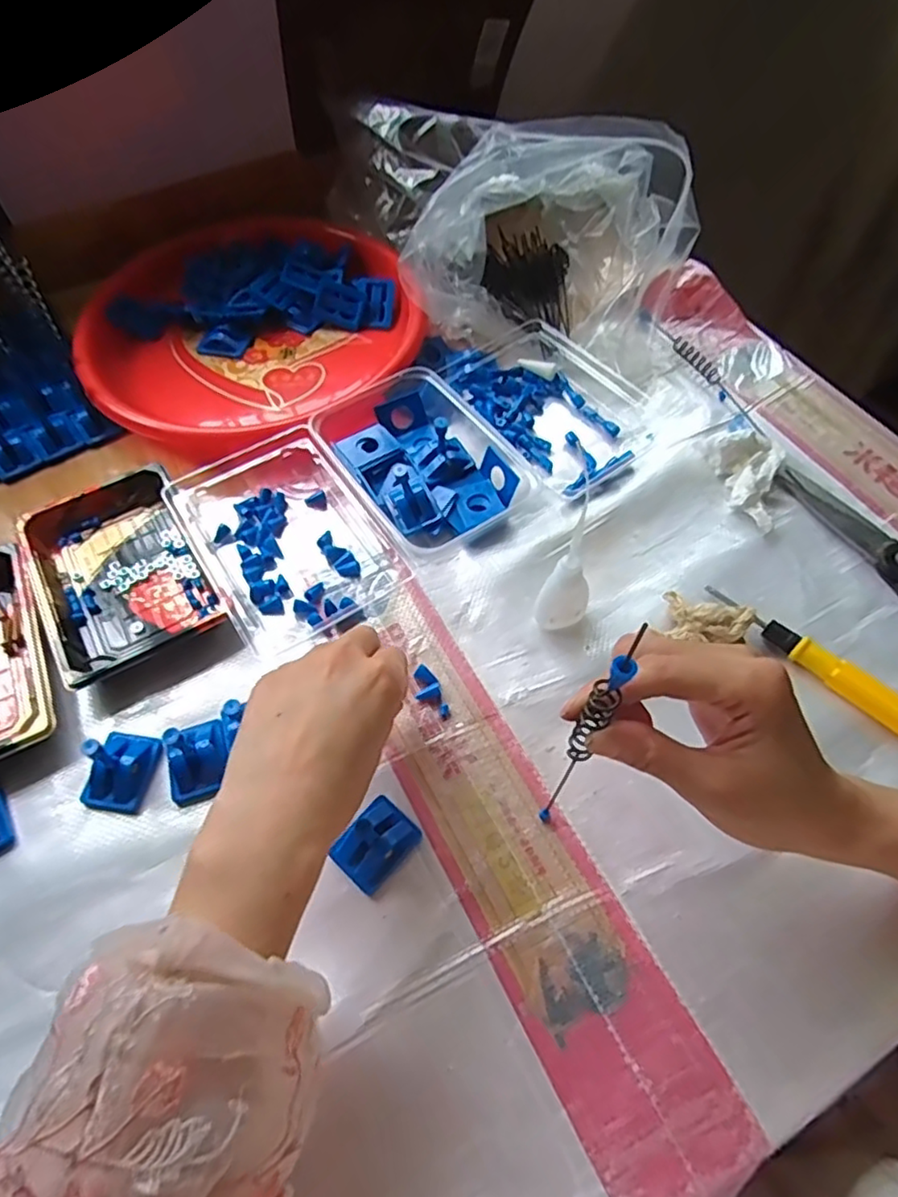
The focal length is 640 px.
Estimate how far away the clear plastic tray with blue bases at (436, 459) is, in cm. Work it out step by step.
Edge pixels: (372, 388), (491, 532)
Actual span ≈ 14.2 cm
Span in the image = √((491 - 372)² + (532 - 388)²) = 187 px
Distance from the camera = focal length · actual span / span in the image = 640 · 14.2 / 187 = 48.6 cm
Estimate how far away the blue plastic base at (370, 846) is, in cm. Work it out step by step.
Edge pixels: (404, 813), (347, 877)
Actual span ≈ 4.7 cm
Span in the image = √((404 - 347)² + (877 - 813)²) = 86 px
Distance from the camera = focal length · actual span / span in the image = 640 · 4.7 / 86 = 35.0 cm
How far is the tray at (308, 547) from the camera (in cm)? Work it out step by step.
Edge pixels: (292, 431), (410, 652)
Actual span ≈ 18.1 cm
Span in the image = √((410 - 292)² + (652 - 431)²) = 251 px
Distance from the camera = focal length · actual span / span in the image = 640 · 18.1 / 251 = 46.2 cm
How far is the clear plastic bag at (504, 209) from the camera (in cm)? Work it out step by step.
Edge pixels: (376, 170), (693, 170)
Actual span ≈ 28.1 cm
Span in the image = 693 - 376 = 317 px
Distance from the camera = focal length · actual span / span in the image = 640 · 28.1 / 317 = 56.7 cm
